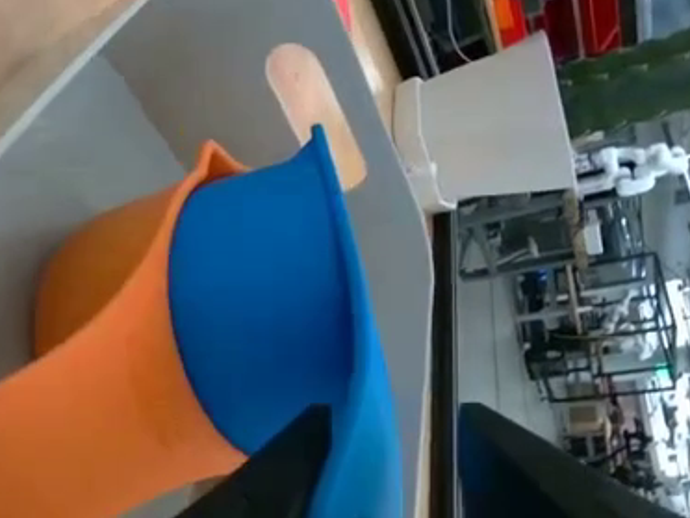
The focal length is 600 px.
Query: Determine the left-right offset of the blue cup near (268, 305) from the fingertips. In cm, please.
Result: Left 2.4 cm
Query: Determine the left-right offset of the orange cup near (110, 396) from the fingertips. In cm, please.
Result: Left 5.3 cm
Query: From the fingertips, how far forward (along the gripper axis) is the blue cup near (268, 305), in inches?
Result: Around 0.7 in
